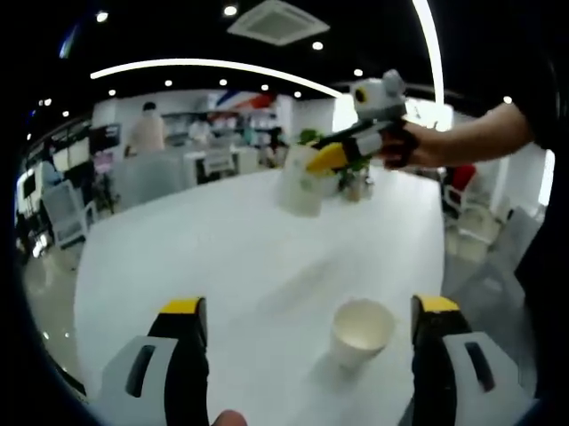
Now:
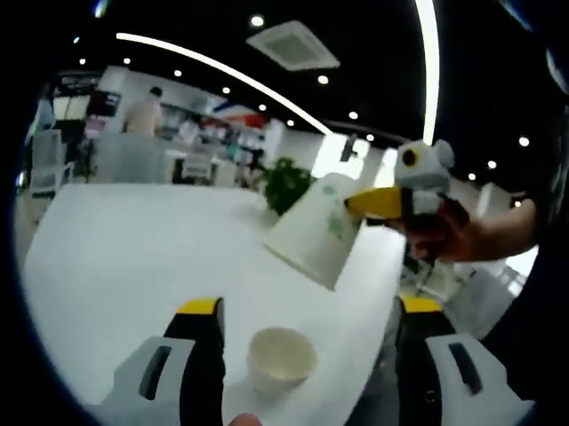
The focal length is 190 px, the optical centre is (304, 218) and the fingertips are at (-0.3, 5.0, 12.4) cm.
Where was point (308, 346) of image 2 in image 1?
[385, 312]
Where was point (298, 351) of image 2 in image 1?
[377, 319]
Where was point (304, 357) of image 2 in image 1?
[384, 323]
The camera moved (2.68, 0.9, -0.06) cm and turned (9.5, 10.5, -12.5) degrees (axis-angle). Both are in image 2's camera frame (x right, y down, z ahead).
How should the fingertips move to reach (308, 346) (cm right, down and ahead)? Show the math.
In image 1: (385, 312)
Lens distortion: too large to triangulate
Depth by eye ≈ 18.4 cm
Right of the camera ≈ 0.4 cm
Down from the camera ≈ 14.9 cm
Offset = (right, down, depth) - fingertips = (0.4, 14.9, 18.4) - (-0.3, 5.0, 12.4) = (0.7, 9.9, 6.0) cm
Would closing now pinch that exact spot? no
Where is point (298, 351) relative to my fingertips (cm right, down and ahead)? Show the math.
In image 1: (377, 319)
Lens distortion: too large to triangulate
Depth by eye ≈ 17.3 cm
Right of the camera ≈ -0.7 cm
Down from the camera ≈ 14.8 cm
Offset = (right, down, depth) - fingertips = (-0.7, 14.8, 17.3) - (-0.3, 5.0, 12.4) = (-0.4, 9.8, 4.9) cm
Would closing now pinch that exact spot? no
